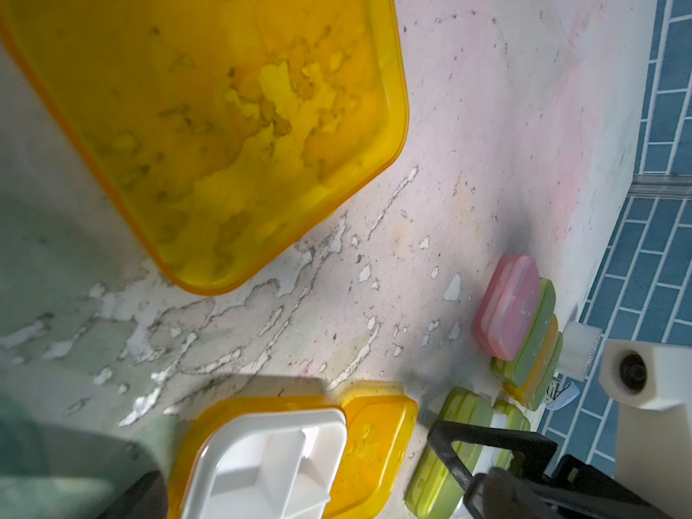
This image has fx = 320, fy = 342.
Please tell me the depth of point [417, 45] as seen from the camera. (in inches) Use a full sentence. The depth of point [417, 45] is 5.5 inches.
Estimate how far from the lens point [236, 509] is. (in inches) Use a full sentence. From the viewpoint of this photo, point [236, 509] is 4.1 inches away.
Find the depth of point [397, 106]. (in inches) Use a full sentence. The z-distance from the camera to point [397, 106] is 5.2 inches.
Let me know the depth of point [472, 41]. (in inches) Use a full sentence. The depth of point [472, 41] is 6.6 inches.
